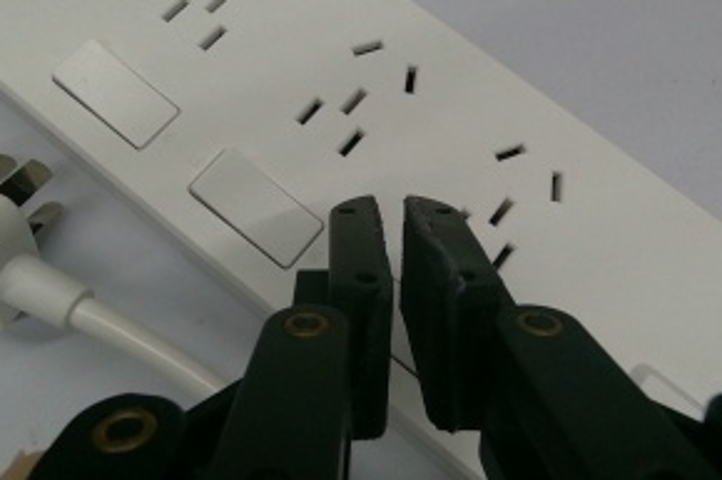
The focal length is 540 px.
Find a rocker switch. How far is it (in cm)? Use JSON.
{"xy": [255, 207], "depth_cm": 12.1}
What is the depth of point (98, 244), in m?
0.142
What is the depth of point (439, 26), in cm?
13.8
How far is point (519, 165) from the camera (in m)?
0.128
